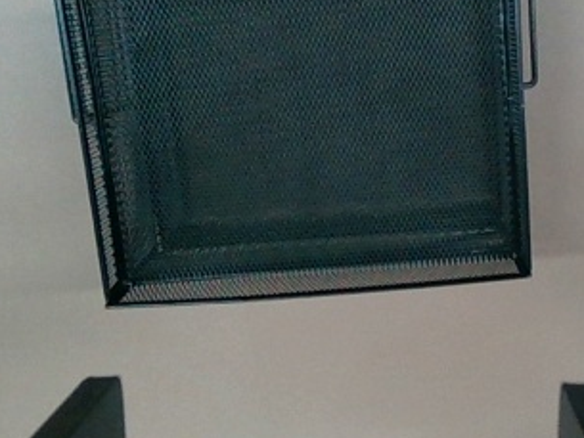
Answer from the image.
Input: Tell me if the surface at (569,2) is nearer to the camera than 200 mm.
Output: No.
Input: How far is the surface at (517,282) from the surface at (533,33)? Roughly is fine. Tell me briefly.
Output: Around 195 mm.
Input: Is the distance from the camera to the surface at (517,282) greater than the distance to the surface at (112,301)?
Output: Yes.
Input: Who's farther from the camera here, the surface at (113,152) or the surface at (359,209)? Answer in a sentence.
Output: The surface at (359,209) is further.
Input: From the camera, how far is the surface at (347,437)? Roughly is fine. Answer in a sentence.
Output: That's 629 mm.
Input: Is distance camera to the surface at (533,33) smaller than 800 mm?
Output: Yes.
